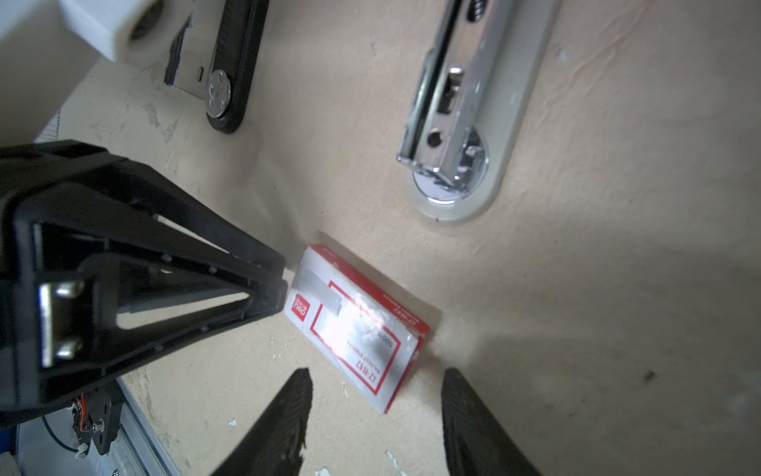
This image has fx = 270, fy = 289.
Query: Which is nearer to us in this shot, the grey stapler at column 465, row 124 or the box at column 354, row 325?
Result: grey stapler
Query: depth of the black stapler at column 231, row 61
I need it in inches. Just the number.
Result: 7
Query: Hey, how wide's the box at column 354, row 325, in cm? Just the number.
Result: 4
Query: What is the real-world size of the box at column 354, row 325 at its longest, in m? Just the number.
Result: 0.07
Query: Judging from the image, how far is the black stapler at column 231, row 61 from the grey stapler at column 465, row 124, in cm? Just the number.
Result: 17
